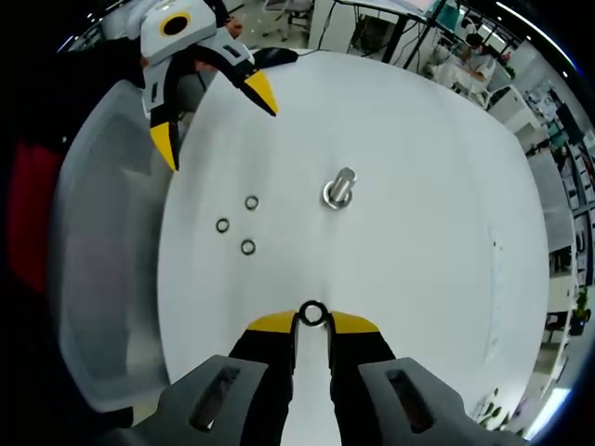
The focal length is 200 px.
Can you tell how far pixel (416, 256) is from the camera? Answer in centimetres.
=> ~23.8 cm
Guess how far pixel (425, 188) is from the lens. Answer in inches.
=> ~10.5 in
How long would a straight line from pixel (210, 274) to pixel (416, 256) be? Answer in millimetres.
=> ~269 mm
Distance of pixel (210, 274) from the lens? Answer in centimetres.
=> ~21.4 cm
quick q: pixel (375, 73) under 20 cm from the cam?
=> nope
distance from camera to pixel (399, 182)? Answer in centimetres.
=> ~26.2 cm
